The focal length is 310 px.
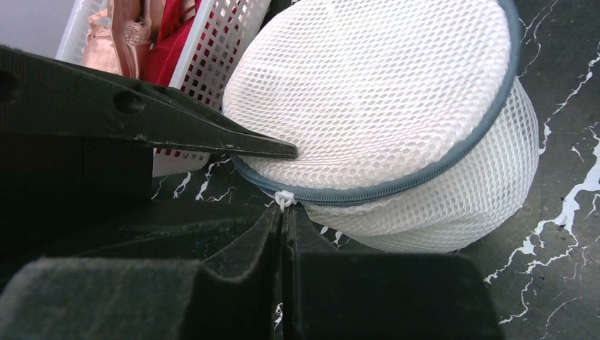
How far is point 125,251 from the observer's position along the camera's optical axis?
11.1cm

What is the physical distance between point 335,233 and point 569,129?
0.192 meters

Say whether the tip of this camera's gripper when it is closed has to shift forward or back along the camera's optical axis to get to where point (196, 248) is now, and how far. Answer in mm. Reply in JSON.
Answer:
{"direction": "back", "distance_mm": 22}

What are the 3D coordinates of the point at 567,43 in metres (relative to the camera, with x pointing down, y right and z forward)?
(-0.093, 0.193, 0.219)

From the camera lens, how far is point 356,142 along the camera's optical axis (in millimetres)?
143

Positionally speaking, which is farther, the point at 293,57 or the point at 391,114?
the point at 293,57

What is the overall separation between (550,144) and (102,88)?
0.877ft

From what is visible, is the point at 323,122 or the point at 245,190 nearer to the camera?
the point at 323,122

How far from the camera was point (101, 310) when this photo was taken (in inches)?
1.17

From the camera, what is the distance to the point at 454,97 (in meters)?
0.131

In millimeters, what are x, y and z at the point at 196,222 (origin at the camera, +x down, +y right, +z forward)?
(21, -44, 130)

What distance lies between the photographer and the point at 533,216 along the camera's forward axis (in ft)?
0.698

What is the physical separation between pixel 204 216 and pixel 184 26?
0.275 metres

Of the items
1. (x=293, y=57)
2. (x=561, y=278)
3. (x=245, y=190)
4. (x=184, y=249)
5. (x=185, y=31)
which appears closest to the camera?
(x=184, y=249)

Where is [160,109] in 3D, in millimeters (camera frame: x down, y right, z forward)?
(-23, -51, 112)

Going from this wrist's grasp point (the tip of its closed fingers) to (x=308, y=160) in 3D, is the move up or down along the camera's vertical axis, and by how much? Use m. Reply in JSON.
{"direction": "up", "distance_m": 0.023}

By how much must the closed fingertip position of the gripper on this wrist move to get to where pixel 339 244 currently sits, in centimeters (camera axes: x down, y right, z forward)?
(4.7, 4.4, 13.0)

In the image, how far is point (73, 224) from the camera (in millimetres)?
118

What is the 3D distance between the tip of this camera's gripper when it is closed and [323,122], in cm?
4.8

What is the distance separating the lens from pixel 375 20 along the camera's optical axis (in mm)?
166

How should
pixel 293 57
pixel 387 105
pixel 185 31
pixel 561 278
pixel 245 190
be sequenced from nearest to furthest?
1. pixel 387 105
2. pixel 293 57
3. pixel 561 278
4. pixel 185 31
5. pixel 245 190

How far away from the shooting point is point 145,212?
140mm

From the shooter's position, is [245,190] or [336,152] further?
[245,190]

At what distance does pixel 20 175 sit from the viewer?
9.6 centimetres

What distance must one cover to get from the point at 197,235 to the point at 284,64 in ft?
0.356

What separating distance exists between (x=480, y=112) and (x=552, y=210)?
139 millimetres
